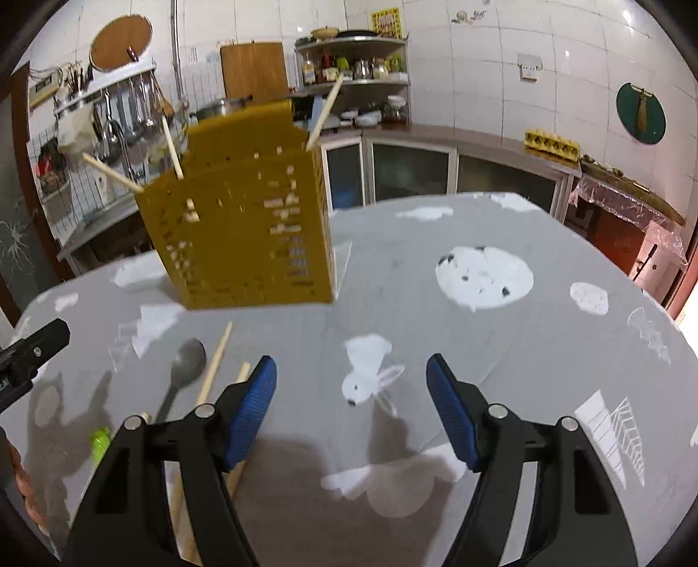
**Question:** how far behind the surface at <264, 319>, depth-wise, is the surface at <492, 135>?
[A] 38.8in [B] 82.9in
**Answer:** [A] 38.8in

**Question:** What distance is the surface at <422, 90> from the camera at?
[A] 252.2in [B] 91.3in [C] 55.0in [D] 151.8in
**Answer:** [C] 55.0in

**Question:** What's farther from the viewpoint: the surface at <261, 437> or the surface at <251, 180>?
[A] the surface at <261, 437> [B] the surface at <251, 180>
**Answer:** [B] the surface at <251, 180>

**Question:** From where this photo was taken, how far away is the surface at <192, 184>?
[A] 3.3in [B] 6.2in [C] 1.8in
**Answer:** [B] 6.2in

